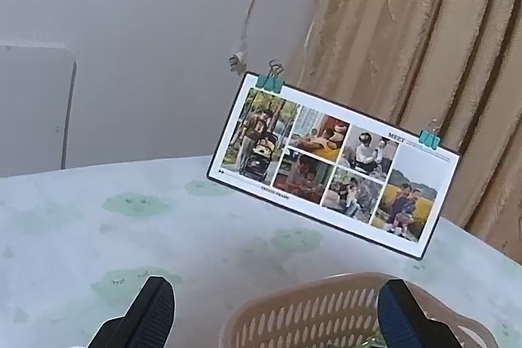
(1) Provide the 3D position vector of the photo card in the camera's frame, axes x right, y up, z backward, in centimetres.
Solution: (7.3, 2.3, -45.2)
